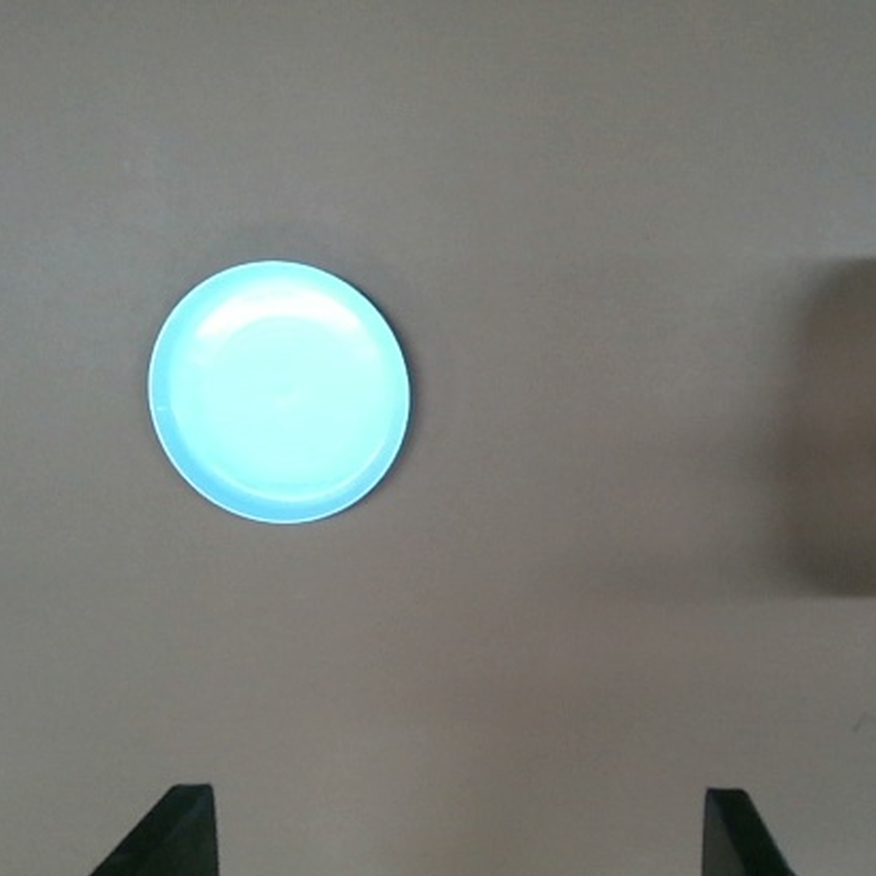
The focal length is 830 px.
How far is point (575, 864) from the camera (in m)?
0.693
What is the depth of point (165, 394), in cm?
59.2
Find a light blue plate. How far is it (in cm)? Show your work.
Pixel: (278, 374)
Edges: (150, 392), (409, 392)
Apparent span = 409 − 150 = 259 px
Physical span ≈ 18.4 cm
Depth = focal length × physical span / apparent span = 830 × 18.4 / 259 = 59.0 cm
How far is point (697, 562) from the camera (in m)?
0.641
